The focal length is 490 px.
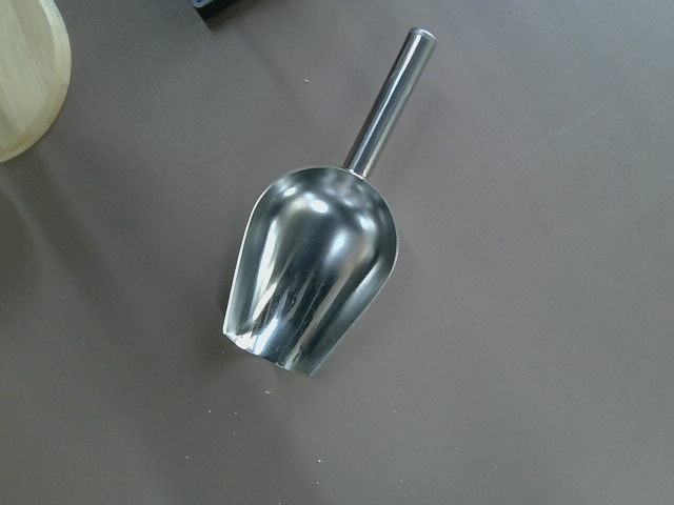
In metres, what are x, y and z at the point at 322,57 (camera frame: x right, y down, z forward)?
(-0.011, -0.137, 0.344)

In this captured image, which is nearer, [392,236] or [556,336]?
[392,236]

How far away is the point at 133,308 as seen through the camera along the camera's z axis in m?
0.347

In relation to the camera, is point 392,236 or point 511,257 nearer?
point 392,236

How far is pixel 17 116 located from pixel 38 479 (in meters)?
0.258

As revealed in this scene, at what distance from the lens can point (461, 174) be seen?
1.139 ft

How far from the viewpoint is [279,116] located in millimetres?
344

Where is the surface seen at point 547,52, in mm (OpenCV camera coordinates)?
(148, -142, 346)

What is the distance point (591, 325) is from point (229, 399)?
0.267 m

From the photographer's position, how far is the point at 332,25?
343 mm

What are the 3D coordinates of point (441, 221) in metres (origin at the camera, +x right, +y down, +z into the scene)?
(0.074, -0.021, 0.348)

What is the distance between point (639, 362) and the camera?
353mm

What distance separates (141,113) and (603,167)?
33.1 centimetres

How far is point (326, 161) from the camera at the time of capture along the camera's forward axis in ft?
1.135

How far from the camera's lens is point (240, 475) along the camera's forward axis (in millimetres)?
351

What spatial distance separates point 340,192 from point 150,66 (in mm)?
166

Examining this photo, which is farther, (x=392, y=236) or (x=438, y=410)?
(x=438, y=410)

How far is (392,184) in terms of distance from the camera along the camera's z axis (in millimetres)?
347

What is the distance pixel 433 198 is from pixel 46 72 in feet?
0.923

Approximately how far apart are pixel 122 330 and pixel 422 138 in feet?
0.833

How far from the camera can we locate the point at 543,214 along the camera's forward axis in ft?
1.144
